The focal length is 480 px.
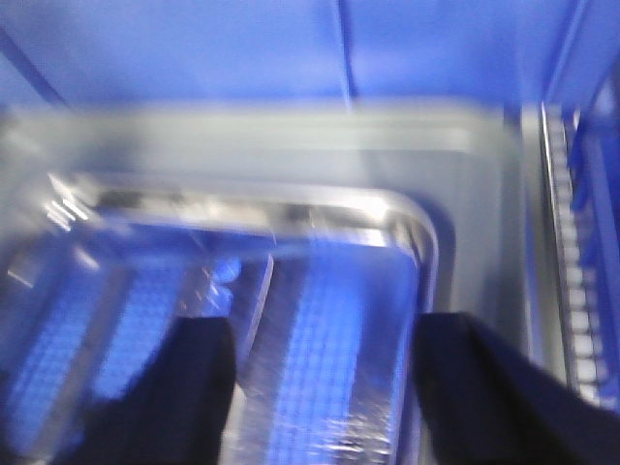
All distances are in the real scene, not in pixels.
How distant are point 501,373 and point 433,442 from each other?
22 millimetres

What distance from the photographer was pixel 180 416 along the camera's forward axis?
0.08 m

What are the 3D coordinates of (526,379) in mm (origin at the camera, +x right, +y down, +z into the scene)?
(38, 29, 84)

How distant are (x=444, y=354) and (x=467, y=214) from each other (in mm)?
132

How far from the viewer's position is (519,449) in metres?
0.07

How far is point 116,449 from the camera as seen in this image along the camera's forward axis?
2.87 inches

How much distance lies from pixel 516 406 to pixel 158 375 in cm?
6.4

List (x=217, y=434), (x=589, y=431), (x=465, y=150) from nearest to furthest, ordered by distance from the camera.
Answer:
(x=589, y=431)
(x=217, y=434)
(x=465, y=150)

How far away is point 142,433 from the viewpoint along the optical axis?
77 millimetres

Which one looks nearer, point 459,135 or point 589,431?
point 589,431

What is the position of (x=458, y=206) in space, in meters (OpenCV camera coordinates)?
(0.069, -0.004, 0.221)

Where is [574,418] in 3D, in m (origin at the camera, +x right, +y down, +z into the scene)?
(0.040, 0.030, 0.072)

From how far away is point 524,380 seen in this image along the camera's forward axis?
8.4 centimetres

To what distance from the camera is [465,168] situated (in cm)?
23.2

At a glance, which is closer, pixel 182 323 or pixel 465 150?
pixel 182 323

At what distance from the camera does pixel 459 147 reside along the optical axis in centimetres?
23.8

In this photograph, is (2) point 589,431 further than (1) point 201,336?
No

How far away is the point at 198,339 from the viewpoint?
10.4 cm

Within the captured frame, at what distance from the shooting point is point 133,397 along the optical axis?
8.5 cm

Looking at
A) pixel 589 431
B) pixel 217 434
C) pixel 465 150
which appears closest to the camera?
pixel 589 431
